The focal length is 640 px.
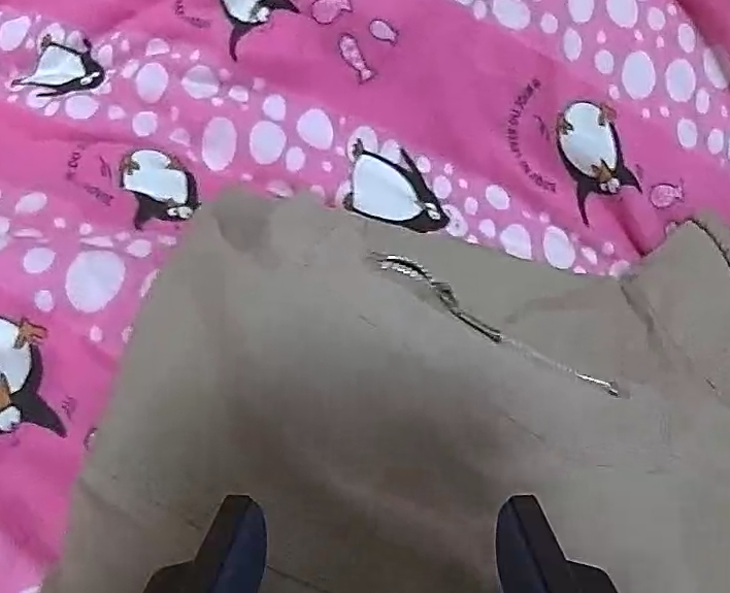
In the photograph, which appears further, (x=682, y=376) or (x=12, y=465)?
(x=682, y=376)

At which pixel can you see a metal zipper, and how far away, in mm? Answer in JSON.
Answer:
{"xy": [486, 328], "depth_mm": 210}

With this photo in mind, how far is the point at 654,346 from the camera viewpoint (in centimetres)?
23.5

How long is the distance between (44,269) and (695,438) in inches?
8.67

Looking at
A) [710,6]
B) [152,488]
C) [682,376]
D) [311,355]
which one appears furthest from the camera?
[710,6]

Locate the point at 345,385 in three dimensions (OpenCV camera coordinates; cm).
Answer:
(-0.5, 2.3, 16.7)

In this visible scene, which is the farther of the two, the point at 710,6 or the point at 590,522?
the point at 710,6

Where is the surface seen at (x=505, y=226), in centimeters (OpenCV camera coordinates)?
(6.8, -3.4, 30.1)

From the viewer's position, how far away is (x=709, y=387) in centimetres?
22.3

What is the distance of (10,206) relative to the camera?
0.213 metres

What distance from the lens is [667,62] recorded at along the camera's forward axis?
0.908ft

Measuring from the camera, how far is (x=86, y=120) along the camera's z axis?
0.266 meters

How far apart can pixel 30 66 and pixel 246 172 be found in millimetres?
136

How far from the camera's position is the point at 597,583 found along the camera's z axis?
86 mm

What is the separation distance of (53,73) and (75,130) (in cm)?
5.1

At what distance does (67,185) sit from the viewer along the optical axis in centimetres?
23.7

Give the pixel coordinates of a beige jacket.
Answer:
(383, 439)

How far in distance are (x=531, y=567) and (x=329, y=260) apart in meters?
0.124

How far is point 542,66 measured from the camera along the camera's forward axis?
0.282 m
